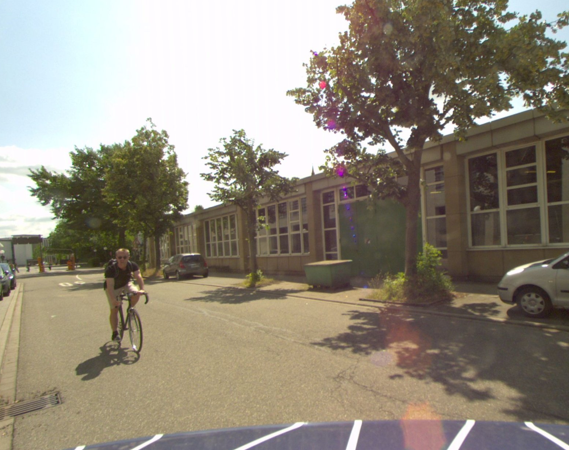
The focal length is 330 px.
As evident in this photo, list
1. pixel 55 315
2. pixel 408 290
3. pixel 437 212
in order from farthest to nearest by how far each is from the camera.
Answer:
1. pixel 437 212
2. pixel 55 315
3. pixel 408 290

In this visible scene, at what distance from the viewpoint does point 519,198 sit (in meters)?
19.8

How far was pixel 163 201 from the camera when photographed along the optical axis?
2808 cm

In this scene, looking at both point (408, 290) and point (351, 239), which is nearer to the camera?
point (408, 290)

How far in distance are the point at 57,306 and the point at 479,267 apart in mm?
15035

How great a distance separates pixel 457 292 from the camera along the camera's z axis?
8.59 m

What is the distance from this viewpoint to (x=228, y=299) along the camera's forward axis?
40.1 feet

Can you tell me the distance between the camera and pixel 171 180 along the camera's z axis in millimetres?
26626

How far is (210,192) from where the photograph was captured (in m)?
16.7

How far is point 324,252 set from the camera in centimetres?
1647

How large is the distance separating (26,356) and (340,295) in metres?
7.32

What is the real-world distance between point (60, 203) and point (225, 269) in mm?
43550

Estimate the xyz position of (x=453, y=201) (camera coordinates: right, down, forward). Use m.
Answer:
(5.53, -0.79, 10.00)

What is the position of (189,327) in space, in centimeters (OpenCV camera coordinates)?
(-201, 230, 793)

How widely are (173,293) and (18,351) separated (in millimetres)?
8124

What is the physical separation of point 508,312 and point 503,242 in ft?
13.4

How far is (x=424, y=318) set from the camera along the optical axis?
21.4 feet

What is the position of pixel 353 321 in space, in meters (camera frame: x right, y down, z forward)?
(1.52, 2.08, 6.92)

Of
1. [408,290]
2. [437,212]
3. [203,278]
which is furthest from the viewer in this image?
[437,212]

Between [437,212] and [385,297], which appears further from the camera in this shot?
[437,212]

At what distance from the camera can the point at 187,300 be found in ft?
41.9

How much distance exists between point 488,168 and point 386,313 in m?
8.24
